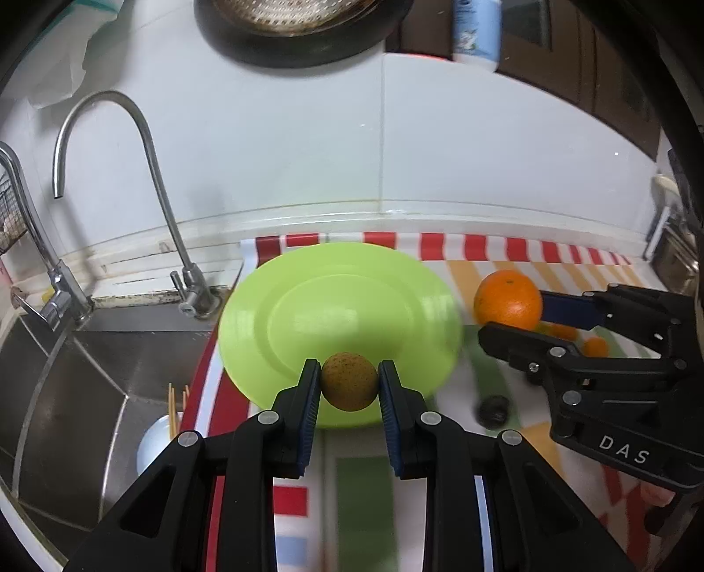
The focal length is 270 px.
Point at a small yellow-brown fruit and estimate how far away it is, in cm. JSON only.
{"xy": [350, 382], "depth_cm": 10.8}
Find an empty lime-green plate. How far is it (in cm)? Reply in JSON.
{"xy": [339, 304], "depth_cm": 26.2}
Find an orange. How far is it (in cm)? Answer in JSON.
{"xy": [508, 302], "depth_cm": 11.9}
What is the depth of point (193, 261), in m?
0.331
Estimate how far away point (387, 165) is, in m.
0.285
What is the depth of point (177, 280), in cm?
22.6
